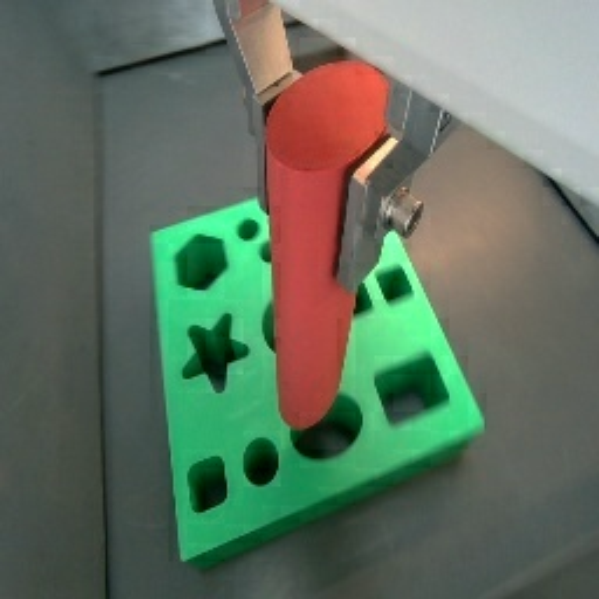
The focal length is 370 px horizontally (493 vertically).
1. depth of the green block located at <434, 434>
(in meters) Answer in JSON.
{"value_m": 0.271}
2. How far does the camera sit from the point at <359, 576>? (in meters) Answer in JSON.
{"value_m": 0.277}
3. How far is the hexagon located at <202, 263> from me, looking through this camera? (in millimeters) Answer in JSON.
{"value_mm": 380}
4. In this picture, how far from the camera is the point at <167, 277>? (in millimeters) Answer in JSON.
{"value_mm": 339}
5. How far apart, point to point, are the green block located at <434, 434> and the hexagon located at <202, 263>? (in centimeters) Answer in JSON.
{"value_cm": 24.9}
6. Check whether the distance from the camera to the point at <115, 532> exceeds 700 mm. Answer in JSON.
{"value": false}
